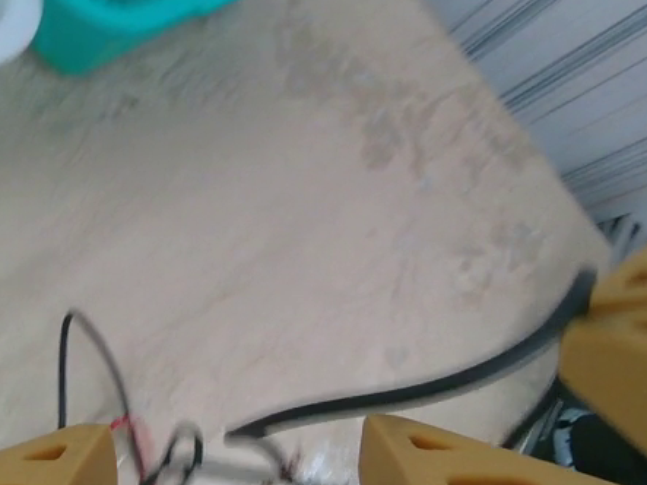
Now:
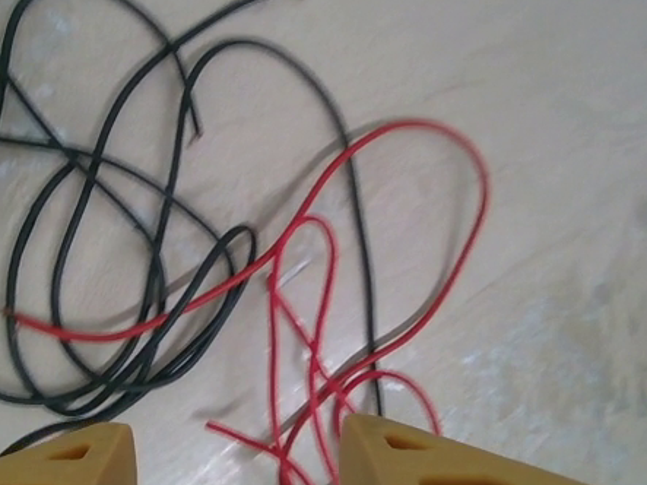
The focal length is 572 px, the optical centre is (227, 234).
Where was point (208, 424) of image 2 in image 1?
out of view
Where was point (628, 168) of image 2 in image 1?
[373, 326]
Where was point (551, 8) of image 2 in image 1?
[291, 222]
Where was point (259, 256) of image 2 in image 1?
hidden
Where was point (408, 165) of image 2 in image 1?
[199, 361]
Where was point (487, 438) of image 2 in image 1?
out of view
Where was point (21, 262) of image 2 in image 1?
out of view
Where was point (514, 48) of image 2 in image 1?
[268, 257]
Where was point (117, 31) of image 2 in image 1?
out of view
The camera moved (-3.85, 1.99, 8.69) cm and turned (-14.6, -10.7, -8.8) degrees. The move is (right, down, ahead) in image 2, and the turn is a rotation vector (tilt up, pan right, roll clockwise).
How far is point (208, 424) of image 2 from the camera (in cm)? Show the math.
Same point in image 1: out of view, so can't triangulate
Depth ≈ 21.7 cm
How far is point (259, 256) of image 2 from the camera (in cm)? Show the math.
Same point in image 1: hidden, so can't triangulate
Depth ≈ 23.0 cm
